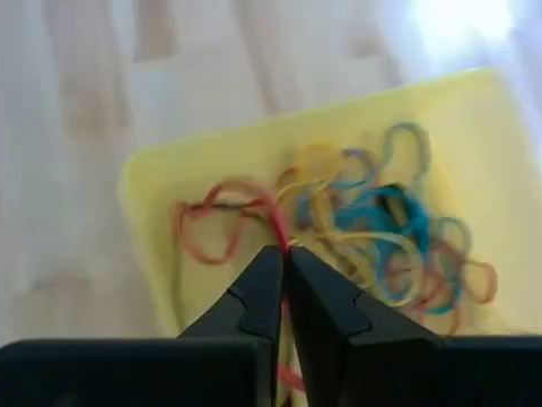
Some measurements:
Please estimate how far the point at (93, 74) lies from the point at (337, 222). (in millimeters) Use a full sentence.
The Euclidean distance from the point at (93, 74) to the point at (337, 222) measures 195 millimeters.

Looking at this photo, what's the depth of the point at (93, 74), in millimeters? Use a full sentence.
The image puts the point at (93, 74) at a depth of 244 millimeters.

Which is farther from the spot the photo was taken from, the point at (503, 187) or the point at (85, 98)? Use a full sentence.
Out of the point at (503, 187) and the point at (85, 98), the one further from the camera is the point at (503, 187).

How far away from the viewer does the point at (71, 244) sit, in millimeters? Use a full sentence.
The point at (71, 244) lies at roughly 222 millimeters from the camera.

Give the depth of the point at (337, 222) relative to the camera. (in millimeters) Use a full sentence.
Relative to the camera, the point at (337, 222) sits at a depth of 255 millimeters.

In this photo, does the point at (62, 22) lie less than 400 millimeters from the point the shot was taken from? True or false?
true

